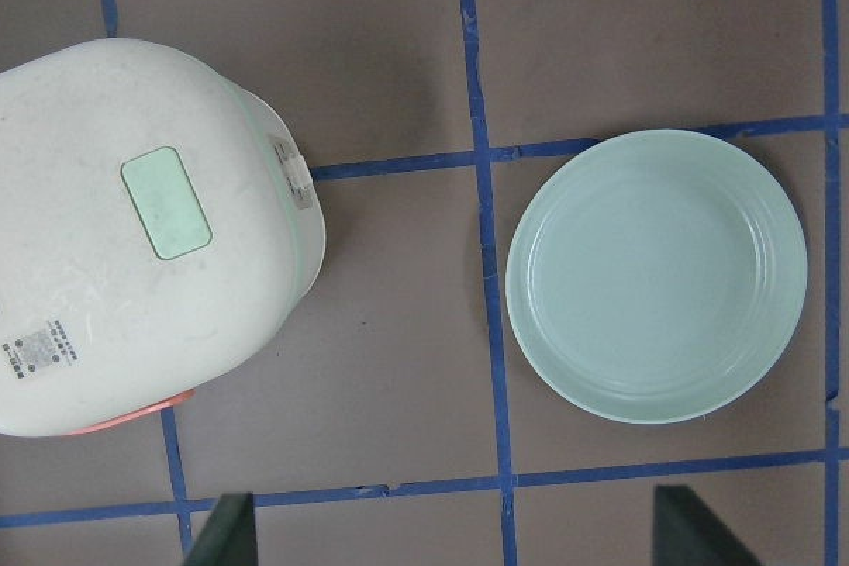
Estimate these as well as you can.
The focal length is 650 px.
How far are you from the pale green button? Measure from the fingertips. -> 191 millimetres
